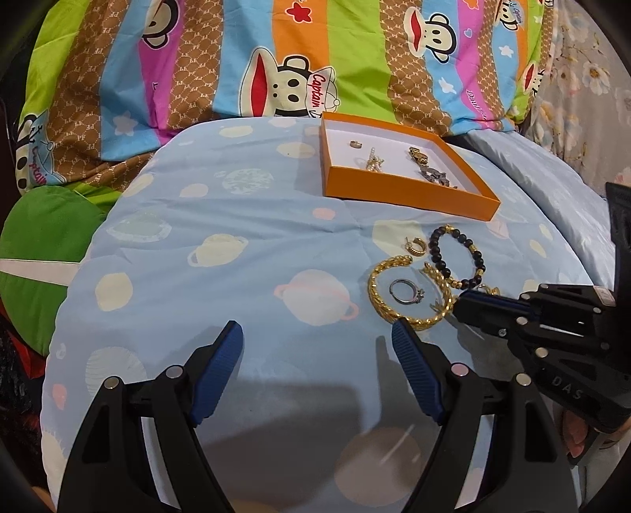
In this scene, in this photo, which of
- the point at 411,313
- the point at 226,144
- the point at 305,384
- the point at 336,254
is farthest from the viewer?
the point at 226,144

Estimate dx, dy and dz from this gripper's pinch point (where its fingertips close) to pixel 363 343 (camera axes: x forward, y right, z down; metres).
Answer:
(0.001, 0.028, 0.016)

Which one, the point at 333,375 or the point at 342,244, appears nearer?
the point at 333,375

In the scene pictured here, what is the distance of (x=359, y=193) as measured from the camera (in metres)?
0.217

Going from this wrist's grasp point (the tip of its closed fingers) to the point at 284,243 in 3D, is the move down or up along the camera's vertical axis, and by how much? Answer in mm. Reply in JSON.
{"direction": "up", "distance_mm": 44}

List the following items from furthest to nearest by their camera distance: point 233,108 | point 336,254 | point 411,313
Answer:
1. point 233,108
2. point 336,254
3. point 411,313

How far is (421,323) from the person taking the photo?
14.0 centimetres

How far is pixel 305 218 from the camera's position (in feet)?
0.648

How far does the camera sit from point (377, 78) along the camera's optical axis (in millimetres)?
438

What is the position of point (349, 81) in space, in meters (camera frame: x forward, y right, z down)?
(0.436, 0.076, -0.390)

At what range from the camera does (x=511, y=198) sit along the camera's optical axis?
0.304m

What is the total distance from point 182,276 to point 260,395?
93 millimetres

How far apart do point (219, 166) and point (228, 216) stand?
93mm

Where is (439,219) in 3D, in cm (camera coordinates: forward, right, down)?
(22.1, 12.6, -3.8)

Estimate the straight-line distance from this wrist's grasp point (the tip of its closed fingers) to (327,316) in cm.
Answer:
1.3

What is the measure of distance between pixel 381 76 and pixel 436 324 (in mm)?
552

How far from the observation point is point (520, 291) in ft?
0.555

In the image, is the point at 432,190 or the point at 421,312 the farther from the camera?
the point at 432,190

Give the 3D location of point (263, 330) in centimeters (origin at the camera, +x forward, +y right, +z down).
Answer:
(13.0, -2.9, 4.2)

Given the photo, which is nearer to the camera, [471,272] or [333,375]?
[333,375]

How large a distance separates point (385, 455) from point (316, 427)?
4.0cm

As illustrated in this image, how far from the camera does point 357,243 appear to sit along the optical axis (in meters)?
0.185

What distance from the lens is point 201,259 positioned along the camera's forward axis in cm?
15.7

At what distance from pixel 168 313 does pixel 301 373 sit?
0.088m

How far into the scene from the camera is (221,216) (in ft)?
0.616

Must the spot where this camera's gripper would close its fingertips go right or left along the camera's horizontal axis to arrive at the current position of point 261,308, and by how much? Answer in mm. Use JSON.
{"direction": "left", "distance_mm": 32}

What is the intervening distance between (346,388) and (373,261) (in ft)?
0.306
